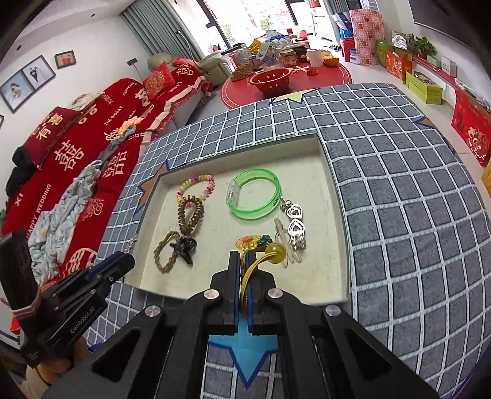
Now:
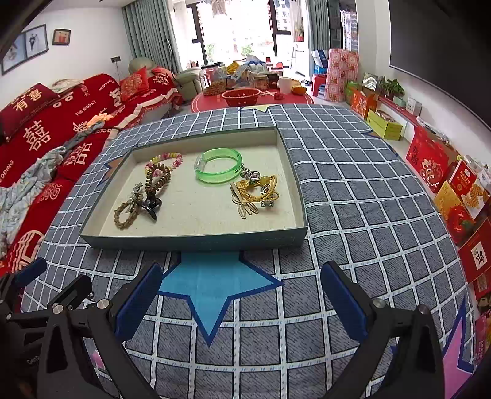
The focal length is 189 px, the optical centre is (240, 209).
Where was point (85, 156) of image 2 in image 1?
[122, 166]
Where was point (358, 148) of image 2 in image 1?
[413, 148]
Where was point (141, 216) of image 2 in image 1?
[180, 258]
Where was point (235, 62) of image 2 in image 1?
[256, 40]
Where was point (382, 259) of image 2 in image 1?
[425, 312]
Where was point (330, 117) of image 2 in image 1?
[375, 101]
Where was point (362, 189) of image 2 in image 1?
[419, 215]
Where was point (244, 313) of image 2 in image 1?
[279, 366]
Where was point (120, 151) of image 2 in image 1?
[151, 169]
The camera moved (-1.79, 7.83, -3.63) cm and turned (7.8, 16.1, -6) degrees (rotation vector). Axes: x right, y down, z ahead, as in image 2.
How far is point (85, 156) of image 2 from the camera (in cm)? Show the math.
Match in image 1: (122, 166)
Lens distortion: too large to triangulate
Depth by eye: about 78.1 cm
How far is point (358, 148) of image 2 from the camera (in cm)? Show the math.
Match in image 1: (413, 148)
Lens distortion: too large to triangulate
Depth by eye: about 29.6 cm
